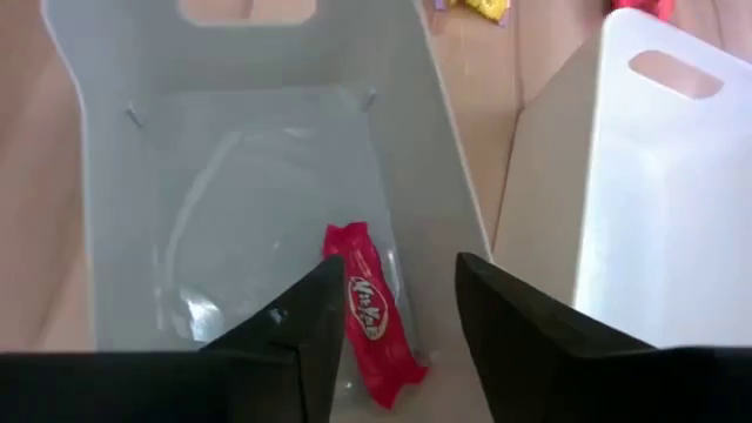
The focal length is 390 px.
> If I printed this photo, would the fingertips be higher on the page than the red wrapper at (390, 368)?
yes
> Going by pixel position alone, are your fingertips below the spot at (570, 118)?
yes
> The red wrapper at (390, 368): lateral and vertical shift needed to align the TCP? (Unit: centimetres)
left 0.3; down 7.6
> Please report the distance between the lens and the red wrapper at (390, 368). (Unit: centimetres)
17.8
